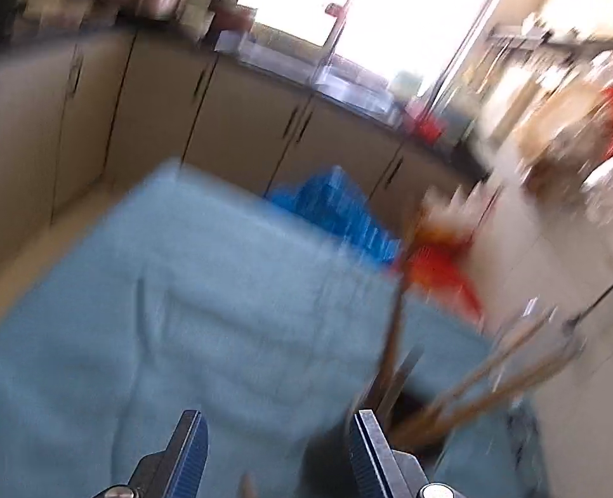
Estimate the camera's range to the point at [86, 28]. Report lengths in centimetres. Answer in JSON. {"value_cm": 97.1}
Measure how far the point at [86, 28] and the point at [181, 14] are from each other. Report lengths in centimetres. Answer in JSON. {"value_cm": 55.8}
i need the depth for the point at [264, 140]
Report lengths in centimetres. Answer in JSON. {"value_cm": 142.5}
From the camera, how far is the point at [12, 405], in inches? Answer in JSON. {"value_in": 8.5}
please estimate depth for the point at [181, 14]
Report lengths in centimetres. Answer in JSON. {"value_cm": 141.5}
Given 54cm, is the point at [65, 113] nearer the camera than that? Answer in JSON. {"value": false}
